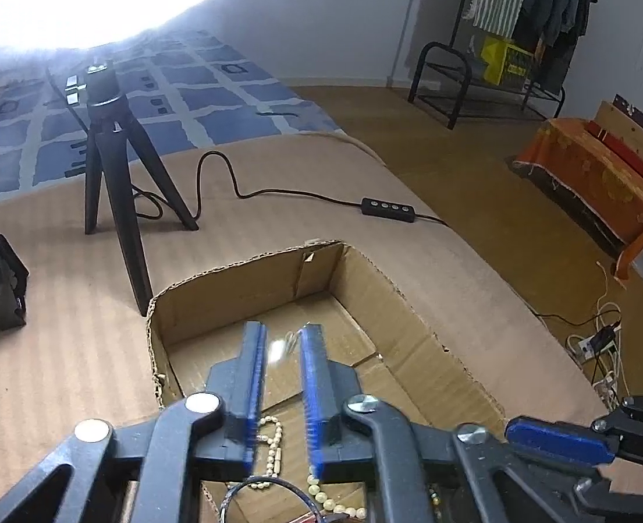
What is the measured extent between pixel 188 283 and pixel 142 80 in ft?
2.282

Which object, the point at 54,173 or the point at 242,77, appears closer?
the point at 54,173

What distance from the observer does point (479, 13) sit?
1.338m

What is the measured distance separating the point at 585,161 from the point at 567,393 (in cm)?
132.7

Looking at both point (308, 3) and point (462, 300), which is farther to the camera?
point (308, 3)

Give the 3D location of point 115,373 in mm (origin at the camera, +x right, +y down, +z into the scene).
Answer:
(-155, 88, 233)

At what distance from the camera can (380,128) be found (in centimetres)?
145.8

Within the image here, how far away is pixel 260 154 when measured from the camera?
1.592 feet

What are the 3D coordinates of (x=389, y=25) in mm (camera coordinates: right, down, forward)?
(407, -1268, 1627)

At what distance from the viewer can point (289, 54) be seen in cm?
150.3

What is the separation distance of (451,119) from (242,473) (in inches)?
72.11

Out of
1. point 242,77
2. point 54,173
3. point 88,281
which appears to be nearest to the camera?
point 88,281

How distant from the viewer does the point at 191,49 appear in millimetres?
911

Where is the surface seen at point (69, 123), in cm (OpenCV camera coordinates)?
(-45.6, -25.2, 50.2)

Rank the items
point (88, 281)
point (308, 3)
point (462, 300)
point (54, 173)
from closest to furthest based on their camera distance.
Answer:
point (88, 281) < point (462, 300) < point (54, 173) < point (308, 3)

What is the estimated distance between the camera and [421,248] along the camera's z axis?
0.408 m

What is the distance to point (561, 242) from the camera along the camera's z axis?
1140 mm

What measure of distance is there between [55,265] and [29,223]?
3.56 inches

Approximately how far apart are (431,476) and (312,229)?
33.9 centimetres

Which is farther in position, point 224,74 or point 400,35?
point 400,35

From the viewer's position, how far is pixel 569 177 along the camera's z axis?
4.109 ft

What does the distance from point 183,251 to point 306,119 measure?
1.306ft

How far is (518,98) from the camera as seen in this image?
8.023 ft
